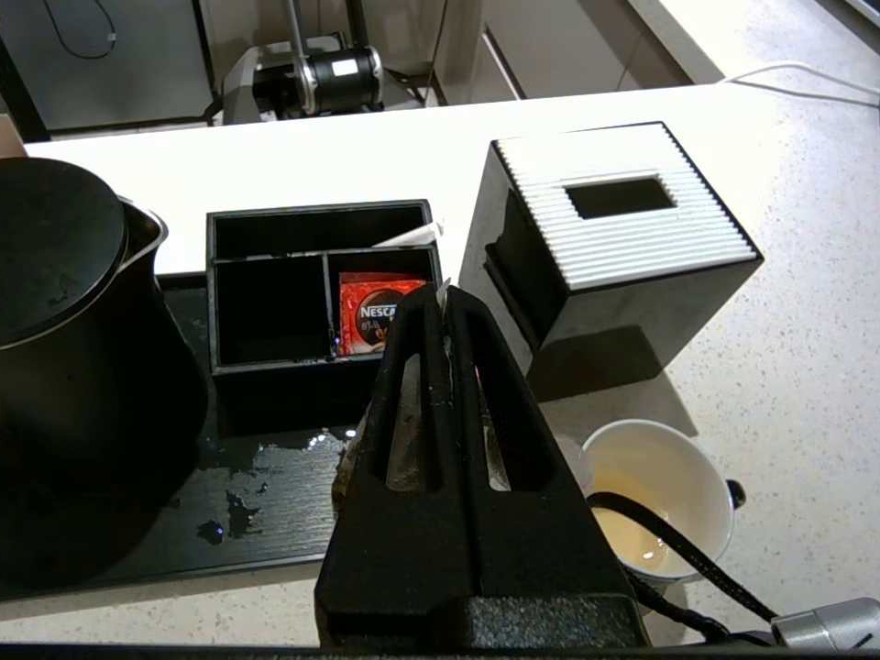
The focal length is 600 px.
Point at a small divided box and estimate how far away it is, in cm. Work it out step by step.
Location: (281, 250)
Opposite edges: (318, 206), (331, 423)
Apparent span = √((331 - 318)² + (423 - 206)²) = 217 px
Real span ≈ 15.9 cm
Depth = focal length × real span / apparent span = 600 × 15.9 / 217 = 44.0 cm
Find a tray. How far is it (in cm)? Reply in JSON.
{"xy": [232, 514], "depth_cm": 39.6}
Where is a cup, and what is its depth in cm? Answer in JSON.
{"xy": [648, 466], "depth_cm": 36.6}
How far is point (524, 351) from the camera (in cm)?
40.7
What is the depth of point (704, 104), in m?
0.695
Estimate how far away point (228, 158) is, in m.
0.579
